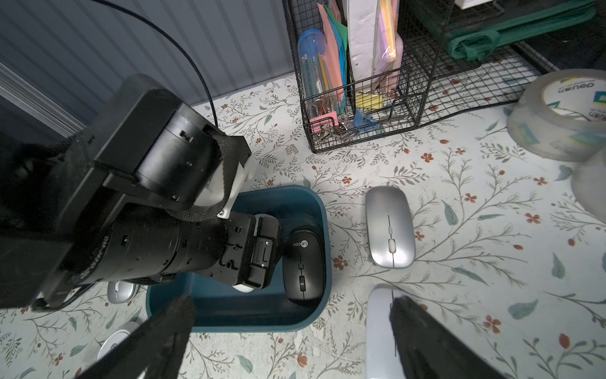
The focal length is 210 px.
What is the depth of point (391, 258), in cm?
26.5
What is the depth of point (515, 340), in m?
0.212
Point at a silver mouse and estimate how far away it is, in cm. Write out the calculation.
Pixel: (388, 211)
Opposite edges: (386, 186), (393, 268)
Size in pixels = sqrt((393 - 386)**2 + (268 - 186)**2) = 82 px
True size ~ 10.6 cm
Distance = focal length * true size / size in pixels = 210 * 10.6 / 82 = 27.1 cm
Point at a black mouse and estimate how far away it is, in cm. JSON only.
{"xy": [304, 270], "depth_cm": 27.1}
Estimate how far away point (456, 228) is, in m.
0.276
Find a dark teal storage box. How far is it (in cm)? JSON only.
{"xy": [230, 311], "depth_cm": 30.0}
